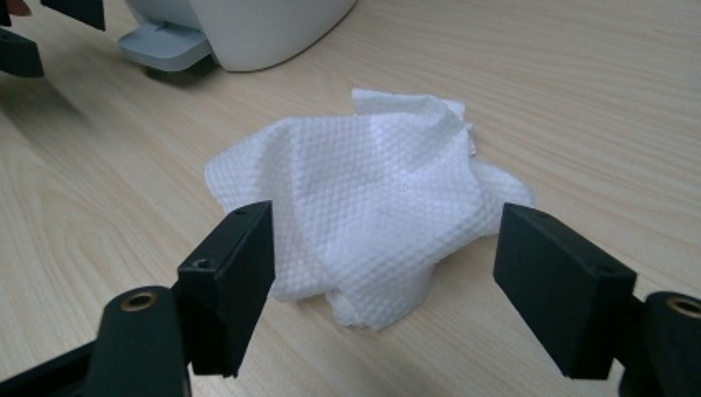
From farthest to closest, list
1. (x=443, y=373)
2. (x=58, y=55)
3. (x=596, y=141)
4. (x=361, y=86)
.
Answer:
1. (x=58, y=55)
2. (x=361, y=86)
3. (x=596, y=141)
4. (x=443, y=373)

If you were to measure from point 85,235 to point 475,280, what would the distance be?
20.3cm

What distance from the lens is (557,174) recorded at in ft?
0.617

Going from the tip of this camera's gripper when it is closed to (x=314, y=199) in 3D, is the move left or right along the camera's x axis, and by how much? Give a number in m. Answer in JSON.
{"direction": "left", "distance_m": 0.023}

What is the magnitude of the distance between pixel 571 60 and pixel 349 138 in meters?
0.191

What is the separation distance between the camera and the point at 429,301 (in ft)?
0.501

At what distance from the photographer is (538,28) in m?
0.275

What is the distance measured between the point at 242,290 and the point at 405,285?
79 millimetres

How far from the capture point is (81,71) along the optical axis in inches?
12.00

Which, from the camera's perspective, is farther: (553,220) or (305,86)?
(305,86)

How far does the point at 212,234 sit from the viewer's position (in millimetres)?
80

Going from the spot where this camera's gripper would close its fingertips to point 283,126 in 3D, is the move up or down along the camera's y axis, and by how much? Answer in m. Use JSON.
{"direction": "up", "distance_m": 0.035}

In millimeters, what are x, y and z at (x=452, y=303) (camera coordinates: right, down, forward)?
(43, 44, 151)

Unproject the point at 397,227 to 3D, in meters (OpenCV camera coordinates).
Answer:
(0.019, 0.011, 0.142)

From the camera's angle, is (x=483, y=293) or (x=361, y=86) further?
(x=361, y=86)

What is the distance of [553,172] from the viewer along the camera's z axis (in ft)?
0.620

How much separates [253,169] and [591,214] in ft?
0.517

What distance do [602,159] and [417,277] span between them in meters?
0.132

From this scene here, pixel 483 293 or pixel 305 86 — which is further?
pixel 305 86

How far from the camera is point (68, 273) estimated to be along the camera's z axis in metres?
0.180

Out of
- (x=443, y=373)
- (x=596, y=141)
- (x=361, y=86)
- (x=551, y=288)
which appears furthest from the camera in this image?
(x=361, y=86)

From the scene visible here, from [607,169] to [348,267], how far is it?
0.150 m

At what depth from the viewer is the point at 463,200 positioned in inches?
5.37

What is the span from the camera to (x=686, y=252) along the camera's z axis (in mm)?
155

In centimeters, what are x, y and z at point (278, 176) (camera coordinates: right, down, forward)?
(-2.9, -0.9, 14.5)

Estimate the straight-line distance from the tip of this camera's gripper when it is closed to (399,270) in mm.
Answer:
32

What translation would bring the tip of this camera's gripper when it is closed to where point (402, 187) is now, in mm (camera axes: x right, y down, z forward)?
(14, -11, 45)
